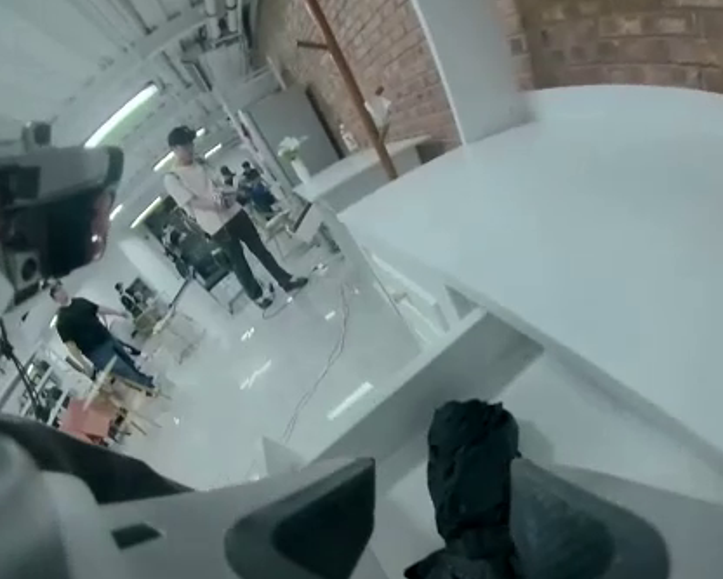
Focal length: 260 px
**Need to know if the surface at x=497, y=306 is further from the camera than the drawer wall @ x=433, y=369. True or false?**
false

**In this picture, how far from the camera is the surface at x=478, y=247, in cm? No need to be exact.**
About 24 centimetres.

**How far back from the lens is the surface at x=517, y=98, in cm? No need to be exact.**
Maybe 56 centimetres.

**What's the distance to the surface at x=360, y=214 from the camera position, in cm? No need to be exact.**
The depth is 50 centimetres.

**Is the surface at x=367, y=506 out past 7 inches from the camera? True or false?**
false

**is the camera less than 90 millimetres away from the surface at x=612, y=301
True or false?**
false

